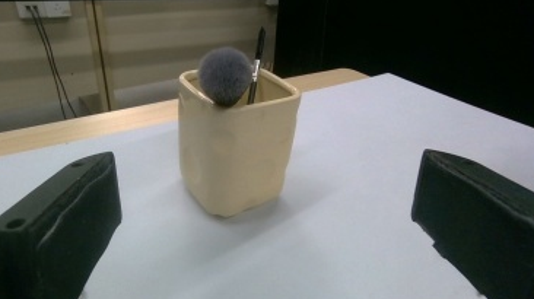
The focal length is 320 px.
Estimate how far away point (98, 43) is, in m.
1.327
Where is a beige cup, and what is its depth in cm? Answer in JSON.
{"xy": [235, 139], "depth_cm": 22.6}
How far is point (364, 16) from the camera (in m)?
1.239
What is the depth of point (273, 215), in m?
0.285
